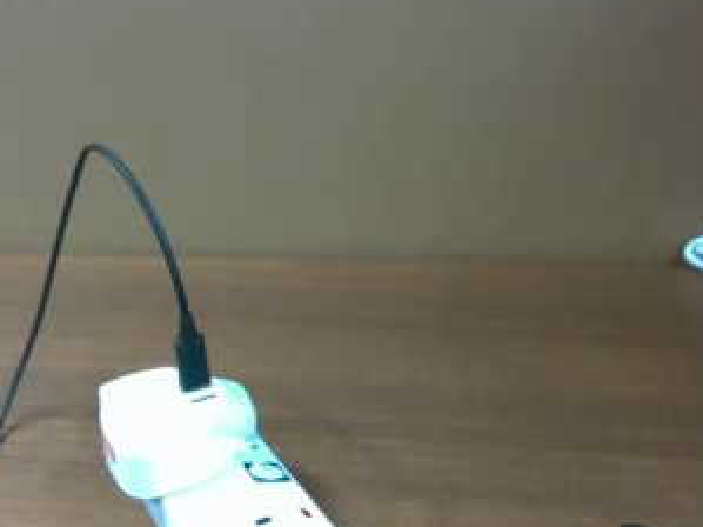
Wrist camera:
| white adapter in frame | yes |
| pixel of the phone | not in this picture |
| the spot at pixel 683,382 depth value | 50cm |
